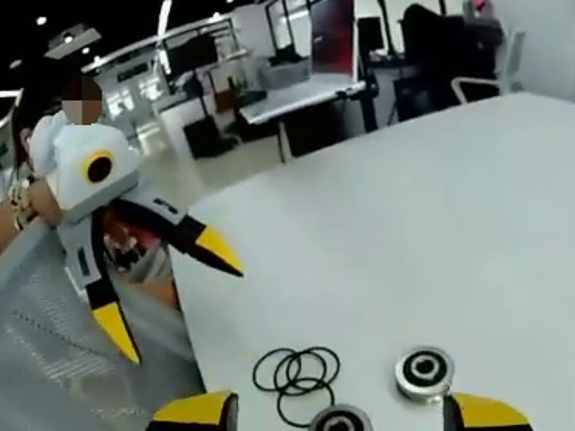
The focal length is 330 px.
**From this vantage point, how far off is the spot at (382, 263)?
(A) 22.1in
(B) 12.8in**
B

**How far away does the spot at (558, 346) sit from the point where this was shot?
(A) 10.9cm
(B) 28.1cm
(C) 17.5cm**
C

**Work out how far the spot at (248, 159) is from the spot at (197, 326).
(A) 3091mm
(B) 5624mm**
A

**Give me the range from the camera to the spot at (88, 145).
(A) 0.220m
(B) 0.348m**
A

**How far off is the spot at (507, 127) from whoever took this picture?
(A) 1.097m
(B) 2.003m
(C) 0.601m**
C

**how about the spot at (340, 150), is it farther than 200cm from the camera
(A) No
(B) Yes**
A

